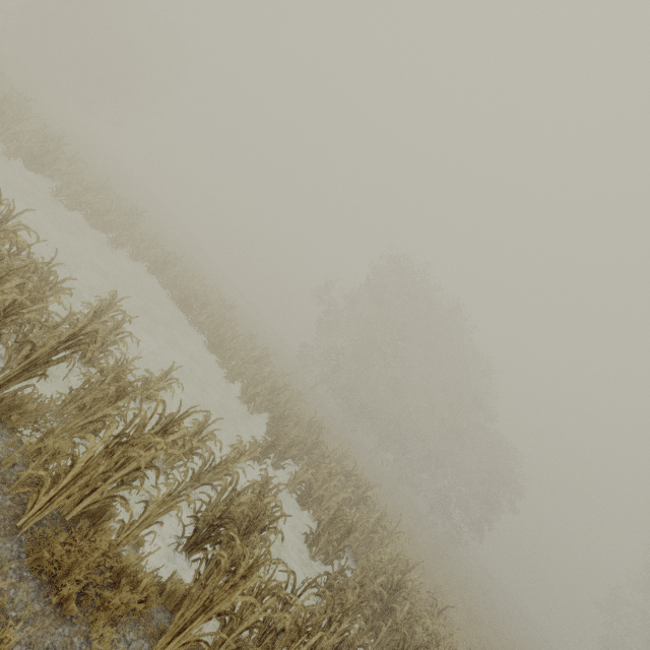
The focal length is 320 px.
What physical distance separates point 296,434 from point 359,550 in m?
5.25

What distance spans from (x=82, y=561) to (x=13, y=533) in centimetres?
80

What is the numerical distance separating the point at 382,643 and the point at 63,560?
7.57 meters

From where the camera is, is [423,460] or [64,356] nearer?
[64,356]

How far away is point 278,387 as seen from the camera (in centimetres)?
1538

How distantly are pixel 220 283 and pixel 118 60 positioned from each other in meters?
24.2

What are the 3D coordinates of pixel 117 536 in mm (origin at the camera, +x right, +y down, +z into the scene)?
(-2696, 2749, 4219)

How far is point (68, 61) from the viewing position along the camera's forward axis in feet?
102

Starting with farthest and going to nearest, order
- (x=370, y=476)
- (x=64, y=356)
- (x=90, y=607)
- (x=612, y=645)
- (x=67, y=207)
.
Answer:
1. (x=612, y=645)
2. (x=370, y=476)
3. (x=67, y=207)
4. (x=64, y=356)
5. (x=90, y=607)

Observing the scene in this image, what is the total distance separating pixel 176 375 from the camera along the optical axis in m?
12.1

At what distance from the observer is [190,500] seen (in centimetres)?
469

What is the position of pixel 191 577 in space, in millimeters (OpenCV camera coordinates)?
(-2466, 4659, 6000)

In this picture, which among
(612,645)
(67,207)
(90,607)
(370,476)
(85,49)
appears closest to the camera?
(90,607)

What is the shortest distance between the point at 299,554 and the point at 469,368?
28.9m

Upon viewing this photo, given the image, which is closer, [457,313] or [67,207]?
[67,207]

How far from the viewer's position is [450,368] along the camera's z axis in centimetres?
3191

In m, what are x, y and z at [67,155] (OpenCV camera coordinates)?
(-11.48, -7.54, 14.49)

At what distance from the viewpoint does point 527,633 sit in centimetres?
3309

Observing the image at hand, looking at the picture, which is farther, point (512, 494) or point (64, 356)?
point (512, 494)

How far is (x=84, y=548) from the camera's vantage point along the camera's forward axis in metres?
3.48

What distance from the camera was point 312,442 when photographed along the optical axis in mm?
13852
